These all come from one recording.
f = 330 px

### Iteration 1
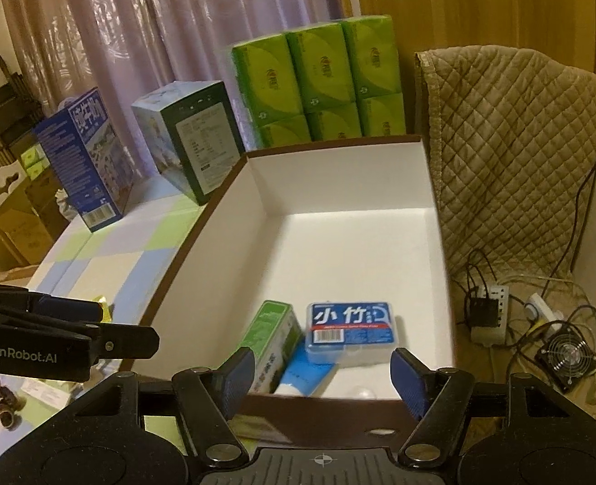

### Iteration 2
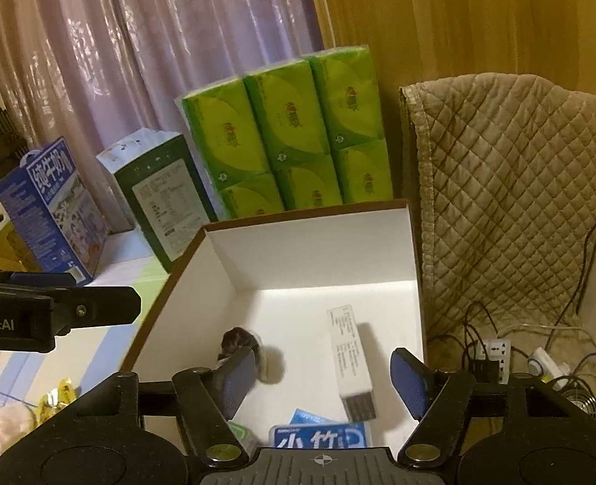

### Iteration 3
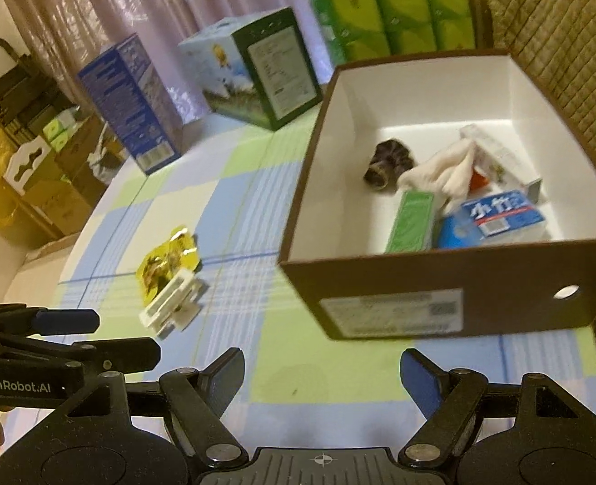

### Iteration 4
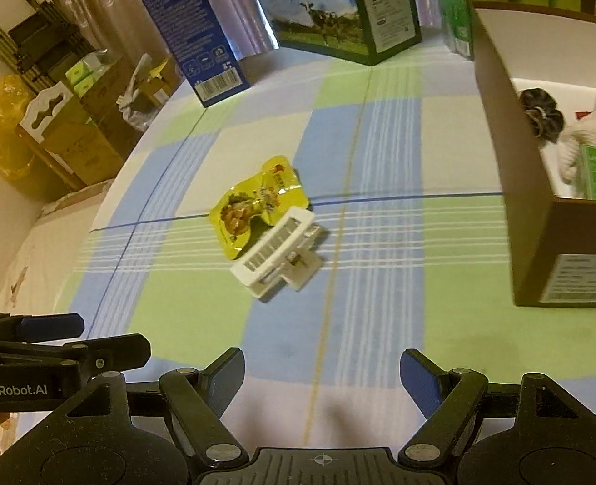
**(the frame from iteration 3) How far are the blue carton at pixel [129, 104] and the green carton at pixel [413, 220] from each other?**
54.8 cm

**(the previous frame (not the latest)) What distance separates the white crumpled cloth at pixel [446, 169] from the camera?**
31.2 cm

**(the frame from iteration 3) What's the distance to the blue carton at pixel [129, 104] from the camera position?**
54.6 cm

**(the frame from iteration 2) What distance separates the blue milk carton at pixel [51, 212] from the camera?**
51.3 cm

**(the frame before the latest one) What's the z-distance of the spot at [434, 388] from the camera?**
8.8 cm

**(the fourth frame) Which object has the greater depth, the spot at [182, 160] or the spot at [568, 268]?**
The spot at [182, 160]

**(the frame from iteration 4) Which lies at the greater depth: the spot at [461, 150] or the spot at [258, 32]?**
The spot at [258, 32]

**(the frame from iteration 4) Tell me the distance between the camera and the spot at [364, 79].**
45.2 cm

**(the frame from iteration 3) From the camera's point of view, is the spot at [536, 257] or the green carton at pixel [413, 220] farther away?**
The green carton at pixel [413, 220]

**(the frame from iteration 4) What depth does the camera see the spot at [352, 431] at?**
20.3 cm

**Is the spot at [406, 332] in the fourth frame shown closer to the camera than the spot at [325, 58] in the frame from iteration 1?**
Yes

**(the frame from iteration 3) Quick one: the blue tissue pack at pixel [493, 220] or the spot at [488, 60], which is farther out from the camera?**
The spot at [488, 60]

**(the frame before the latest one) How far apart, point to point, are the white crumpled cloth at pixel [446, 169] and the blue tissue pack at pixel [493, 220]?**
7.2 cm

